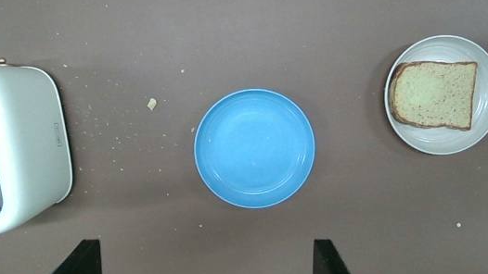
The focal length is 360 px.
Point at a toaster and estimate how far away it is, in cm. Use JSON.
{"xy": [2, 111], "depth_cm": 44.7}
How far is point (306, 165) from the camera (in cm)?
60.2
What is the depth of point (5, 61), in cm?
55.4
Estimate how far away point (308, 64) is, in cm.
60.9
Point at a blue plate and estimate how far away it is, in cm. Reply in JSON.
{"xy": [253, 151], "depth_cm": 61.1}
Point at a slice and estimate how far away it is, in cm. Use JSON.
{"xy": [430, 93], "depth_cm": 59.3}
